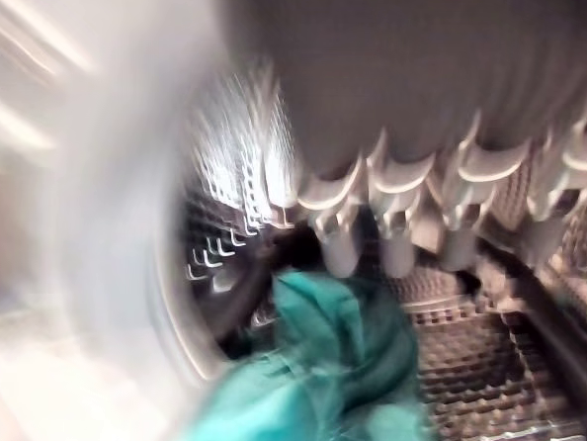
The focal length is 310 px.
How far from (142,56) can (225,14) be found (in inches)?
1.59

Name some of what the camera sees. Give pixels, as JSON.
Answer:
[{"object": "teal cloth", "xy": [331, 372]}, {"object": "perforated drum", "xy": [478, 372]}]

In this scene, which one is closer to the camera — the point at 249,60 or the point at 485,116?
the point at 485,116

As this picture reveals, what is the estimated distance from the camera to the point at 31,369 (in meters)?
0.18

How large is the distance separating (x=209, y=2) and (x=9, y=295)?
168mm

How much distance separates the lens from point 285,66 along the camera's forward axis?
5.6cm

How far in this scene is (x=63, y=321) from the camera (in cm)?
18.2

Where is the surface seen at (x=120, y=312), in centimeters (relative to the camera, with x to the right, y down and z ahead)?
(-10.3, 5.6, 18.9)

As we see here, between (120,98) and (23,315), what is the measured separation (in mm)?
128

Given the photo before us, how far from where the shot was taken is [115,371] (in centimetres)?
19.7

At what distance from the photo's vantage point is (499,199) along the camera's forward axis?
11.8 centimetres

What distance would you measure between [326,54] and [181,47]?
89 mm

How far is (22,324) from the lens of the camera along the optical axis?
6.72 inches

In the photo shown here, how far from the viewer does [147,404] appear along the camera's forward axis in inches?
7.70

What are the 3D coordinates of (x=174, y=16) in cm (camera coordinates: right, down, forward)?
(-4.1, -7.1, 11.3)

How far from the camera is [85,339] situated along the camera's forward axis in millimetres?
188

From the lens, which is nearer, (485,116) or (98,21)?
(485,116)
